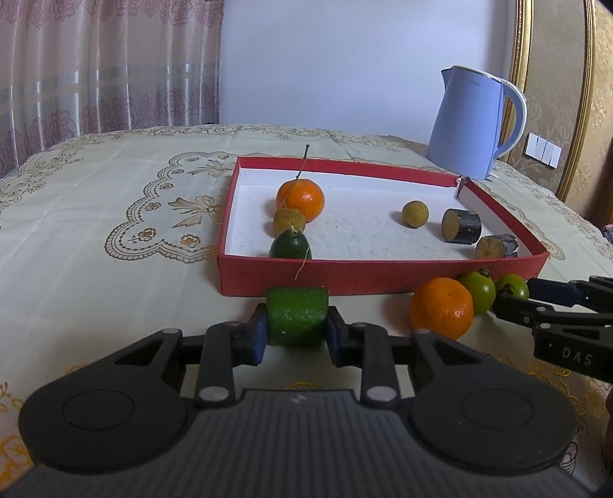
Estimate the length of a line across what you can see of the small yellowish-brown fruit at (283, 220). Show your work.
True span ~ 2.6 cm
Edges: (273, 223), (304, 217)
Span in the image = sqrt((304 - 273)**2 + (223 - 217)**2) = 32 px
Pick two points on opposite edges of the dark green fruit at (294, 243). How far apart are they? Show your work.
True span ~ 2.3 cm
Edges: (272, 242), (308, 244)
Span in the image = sqrt((308 - 272)**2 + (244 - 242)**2) = 36 px
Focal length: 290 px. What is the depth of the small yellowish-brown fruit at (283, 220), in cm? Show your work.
Distance = focal length * true span / span in the image = 290 * 2.6 / 32 = 23.6 cm
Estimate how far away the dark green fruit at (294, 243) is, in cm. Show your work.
Distance = focal length * true span / span in the image = 290 * 2.3 / 36 = 18.5 cm
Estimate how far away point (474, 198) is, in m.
0.335
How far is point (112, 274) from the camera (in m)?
0.180
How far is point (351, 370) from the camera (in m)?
0.142
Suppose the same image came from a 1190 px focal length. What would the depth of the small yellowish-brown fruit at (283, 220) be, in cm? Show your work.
Distance = focal length * true span / span in the image = 1190 * 2.6 / 32 = 96.7 cm
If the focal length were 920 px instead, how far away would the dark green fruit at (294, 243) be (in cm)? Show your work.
Distance = focal length * true span / span in the image = 920 * 2.3 / 36 = 58.8 cm
